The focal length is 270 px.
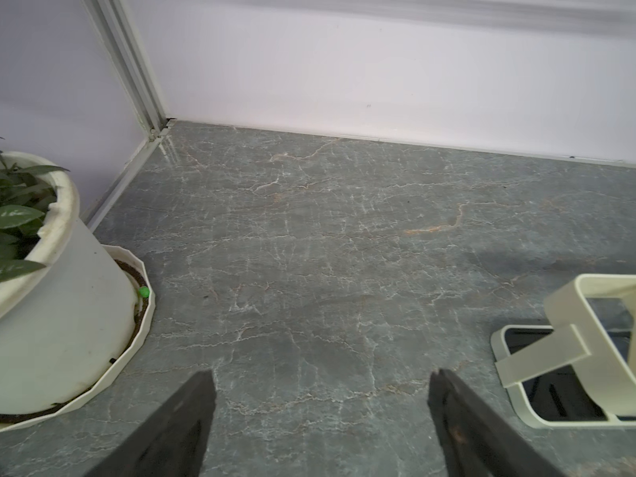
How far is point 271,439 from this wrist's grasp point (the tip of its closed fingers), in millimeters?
174

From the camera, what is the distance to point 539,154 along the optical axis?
505 millimetres

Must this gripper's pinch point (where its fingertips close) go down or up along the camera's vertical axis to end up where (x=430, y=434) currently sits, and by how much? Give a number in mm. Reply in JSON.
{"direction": "down", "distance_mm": 109}

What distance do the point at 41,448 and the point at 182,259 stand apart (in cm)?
18.1

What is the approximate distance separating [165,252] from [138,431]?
29.1 cm

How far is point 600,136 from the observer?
47.2cm

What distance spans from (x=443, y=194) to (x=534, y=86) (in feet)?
0.756

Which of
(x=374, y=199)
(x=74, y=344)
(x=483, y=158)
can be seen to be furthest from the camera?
(x=483, y=158)

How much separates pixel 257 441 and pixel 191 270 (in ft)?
0.593

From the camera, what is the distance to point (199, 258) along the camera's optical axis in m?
0.325

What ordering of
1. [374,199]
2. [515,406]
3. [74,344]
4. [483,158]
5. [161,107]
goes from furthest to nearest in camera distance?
[161,107], [483,158], [374,199], [515,406], [74,344]

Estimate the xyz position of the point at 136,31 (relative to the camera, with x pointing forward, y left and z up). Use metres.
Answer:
(0.424, 0.291, 0.311)

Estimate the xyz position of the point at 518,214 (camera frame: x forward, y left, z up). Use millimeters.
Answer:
(388, -291, 33)

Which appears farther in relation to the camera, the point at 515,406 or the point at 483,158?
the point at 483,158

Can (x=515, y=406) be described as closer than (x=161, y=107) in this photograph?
Yes

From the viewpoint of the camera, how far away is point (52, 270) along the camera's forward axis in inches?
6.74

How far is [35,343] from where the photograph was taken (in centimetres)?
17.7

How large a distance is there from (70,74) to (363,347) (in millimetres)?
522

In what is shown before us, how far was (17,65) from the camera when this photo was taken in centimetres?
31.8

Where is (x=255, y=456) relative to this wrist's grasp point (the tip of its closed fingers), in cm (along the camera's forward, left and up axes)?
(12.4, 5.1, -11.7)

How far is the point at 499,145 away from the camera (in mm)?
498

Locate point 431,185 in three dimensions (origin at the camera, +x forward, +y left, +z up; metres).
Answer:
(0.418, -0.177, 0.079)

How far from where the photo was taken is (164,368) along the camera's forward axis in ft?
0.834

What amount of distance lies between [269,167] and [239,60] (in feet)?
0.583

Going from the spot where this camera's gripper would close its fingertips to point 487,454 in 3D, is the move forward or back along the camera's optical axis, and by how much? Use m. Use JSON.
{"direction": "back", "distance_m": 0.035}

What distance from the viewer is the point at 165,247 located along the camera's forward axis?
33.1cm

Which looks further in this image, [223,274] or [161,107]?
[161,107]
